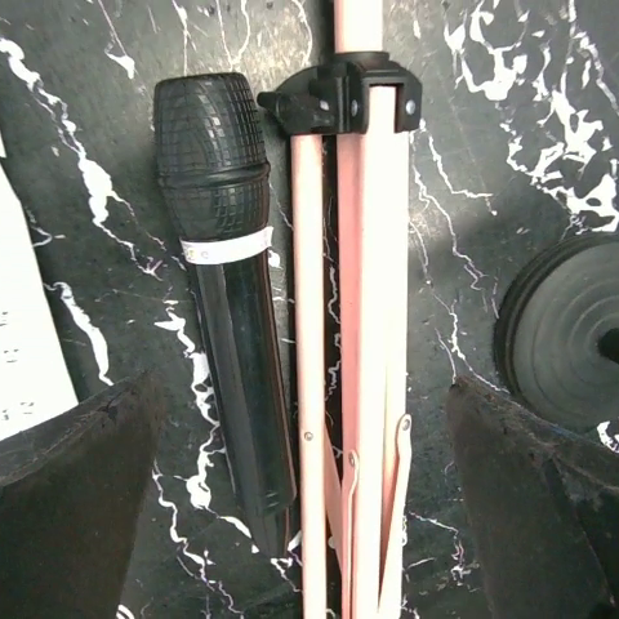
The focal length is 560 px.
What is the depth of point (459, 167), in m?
0.27
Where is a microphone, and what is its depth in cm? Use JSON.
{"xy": [209, 138], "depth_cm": 20.7}
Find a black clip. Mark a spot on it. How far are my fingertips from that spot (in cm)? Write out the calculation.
Where the fingertips would meet: pixel (302, 381), depth ≈ 14.9 cm
Black clip: pixel (315, 103), depth ≈ 20.8 cm
Ahead = object depth − fingertip depth = 20.8 − 14.9 = 5.9 cm
Right of the fingertips ≈ 0.4 cm
Down from the fingertips ≈ -9.7 cm
Distance = √(ahead² + right² + down²) = √(5.9² + 0.4² + (-9.7)²) = 11.4 cm
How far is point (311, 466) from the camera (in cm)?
28.2
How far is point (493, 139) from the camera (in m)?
0.27
